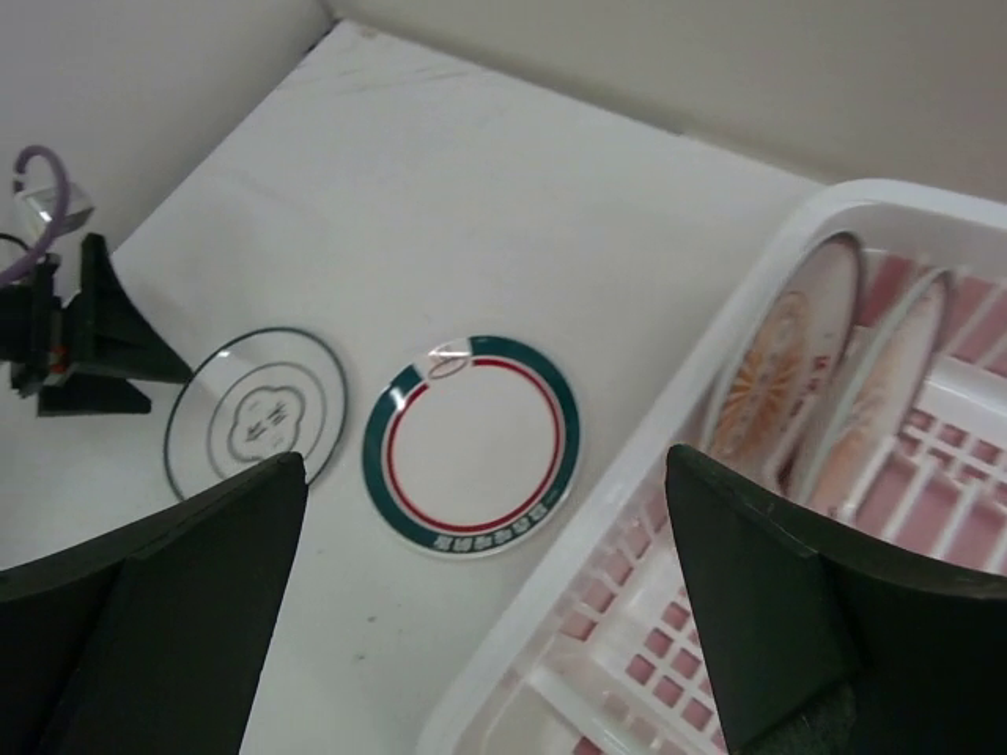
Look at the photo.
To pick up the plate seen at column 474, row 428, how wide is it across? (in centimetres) My estimate is 17.3 cm.
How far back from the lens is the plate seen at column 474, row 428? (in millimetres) About 493 mm from the camera.
